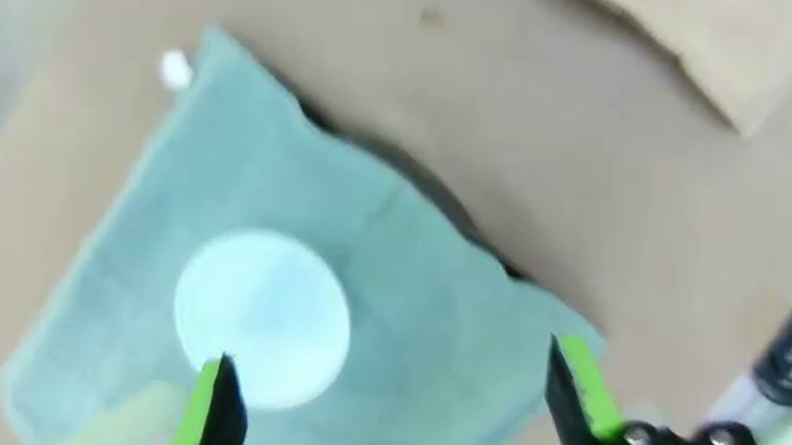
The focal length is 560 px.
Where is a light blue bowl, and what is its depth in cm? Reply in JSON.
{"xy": [260, 315], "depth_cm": 34.9}
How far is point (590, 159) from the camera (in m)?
0.354
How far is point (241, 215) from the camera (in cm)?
38.4
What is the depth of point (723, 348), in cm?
35.5
